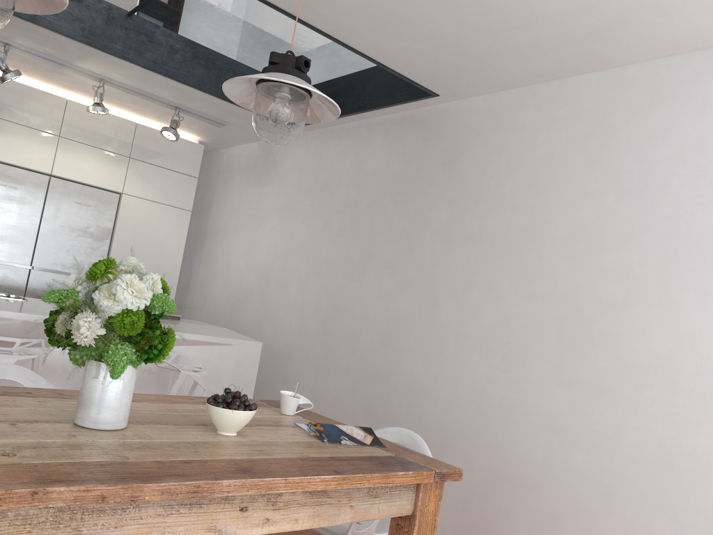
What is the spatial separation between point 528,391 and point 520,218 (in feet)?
2.90

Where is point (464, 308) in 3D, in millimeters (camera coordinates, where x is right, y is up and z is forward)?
(588, -226, 3374)

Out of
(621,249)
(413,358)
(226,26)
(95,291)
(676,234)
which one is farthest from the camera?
(226,26)

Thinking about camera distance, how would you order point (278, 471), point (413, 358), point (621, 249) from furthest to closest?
point (413, 358) → point (621, 249) → point (278, 471)

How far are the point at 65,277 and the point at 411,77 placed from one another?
3.23m

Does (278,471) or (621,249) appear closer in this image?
(278,471)

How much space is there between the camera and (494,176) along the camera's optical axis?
3.39 metres

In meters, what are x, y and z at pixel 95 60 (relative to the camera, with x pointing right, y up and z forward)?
(-1.73, 1.37, 4.09)

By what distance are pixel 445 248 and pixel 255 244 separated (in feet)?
6.90

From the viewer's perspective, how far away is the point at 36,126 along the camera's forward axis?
4.75m

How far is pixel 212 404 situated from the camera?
5.68 feet

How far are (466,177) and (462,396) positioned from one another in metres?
1.22

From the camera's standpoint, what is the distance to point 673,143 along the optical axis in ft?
8.78

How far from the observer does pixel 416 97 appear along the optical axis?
12.4 ft

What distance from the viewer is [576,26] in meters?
2.65

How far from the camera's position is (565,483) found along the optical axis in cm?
276

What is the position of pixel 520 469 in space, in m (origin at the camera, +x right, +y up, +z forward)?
(0.78, -0.96, 2.94)

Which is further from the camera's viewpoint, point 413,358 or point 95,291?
point 413,358

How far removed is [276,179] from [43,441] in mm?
3888

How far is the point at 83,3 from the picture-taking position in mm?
3772

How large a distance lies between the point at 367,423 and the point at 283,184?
214cm

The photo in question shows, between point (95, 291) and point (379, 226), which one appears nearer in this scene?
point (95, 291)

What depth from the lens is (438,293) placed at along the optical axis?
3534 millimetres
